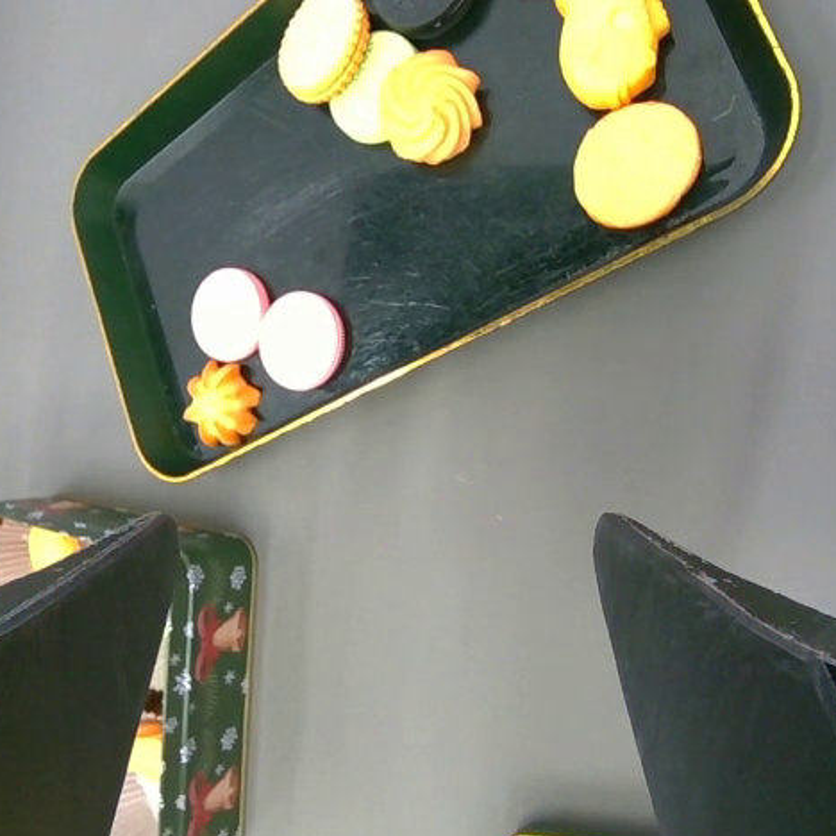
With the camera looking straight north, which compass direction, west or east, leads from the orange patterned cookie seen at x=431, y=111 toward the round orange cookie seen at x=642, y=156?
=> east
Turn the photo upside down with a half-turn. Is the round orange cookie seen at x=642, y=156 then to the right or left of the ridged orange cookie seen at x=327, y=31?
=> left
